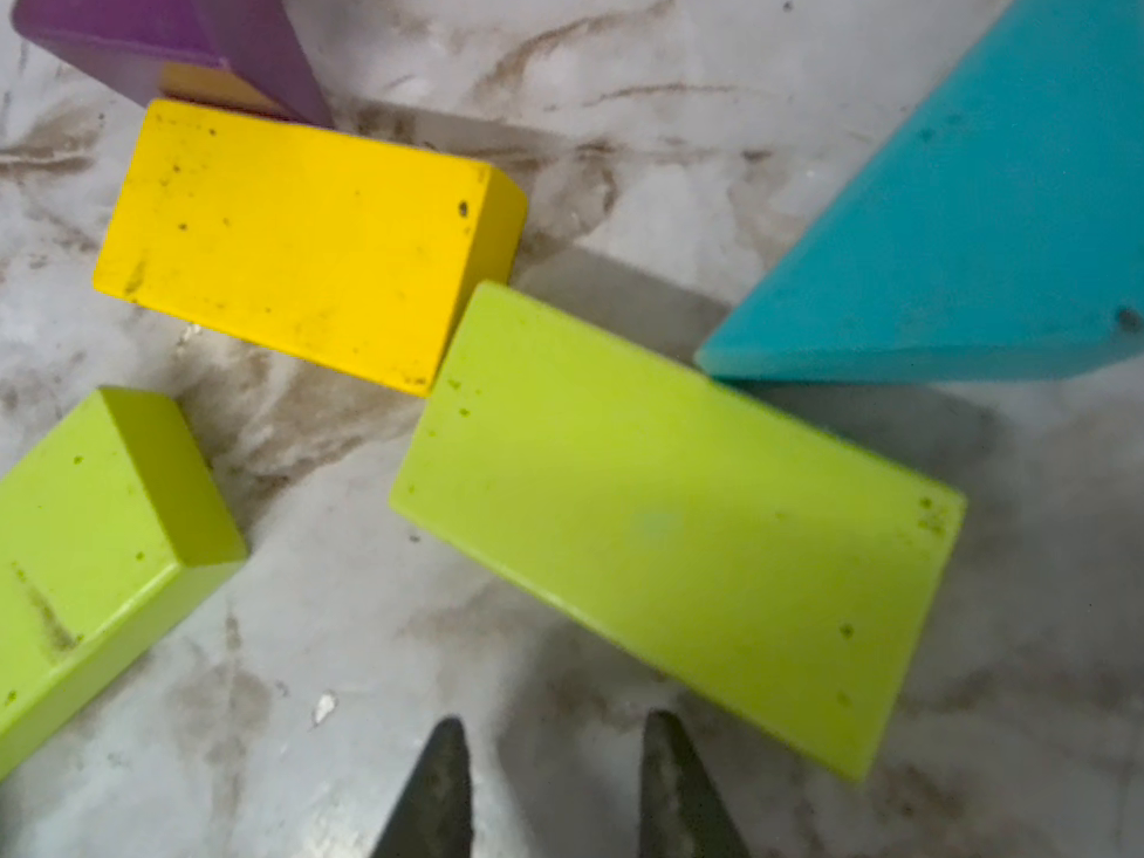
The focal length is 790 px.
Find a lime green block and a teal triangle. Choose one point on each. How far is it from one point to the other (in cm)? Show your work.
Lime green block: pixel (718, 534), depth ~ 8.6 cm
Teal triangle: pixel (991, 261), depth ~ 7.0 cm
Gap in the image plane ~ 3.4 cm
Depth gap = 8.6 - 7.0 = 1.6 cm
Distance = sqrt(gap in the image plane**2 + depth gap**2) = sqrt(3.4**2 + 1.6**2) = 3.8 cm
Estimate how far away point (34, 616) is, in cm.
11.0
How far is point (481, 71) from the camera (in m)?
0.123
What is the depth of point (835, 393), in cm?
9.9
